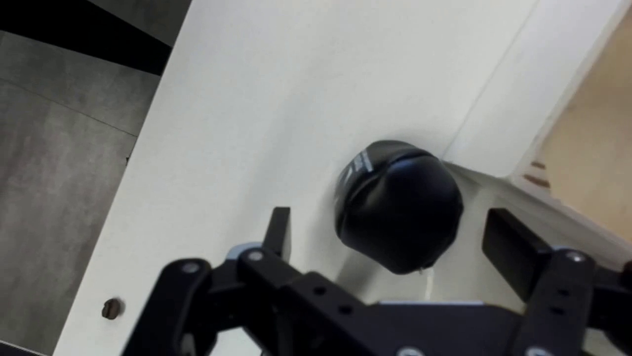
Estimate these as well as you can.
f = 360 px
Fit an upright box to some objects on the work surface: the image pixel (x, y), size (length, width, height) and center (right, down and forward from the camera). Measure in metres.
1. black round object: [396, 204], [0.051, 0.050, 0.049], [0.035, 0.010, 0.173] m

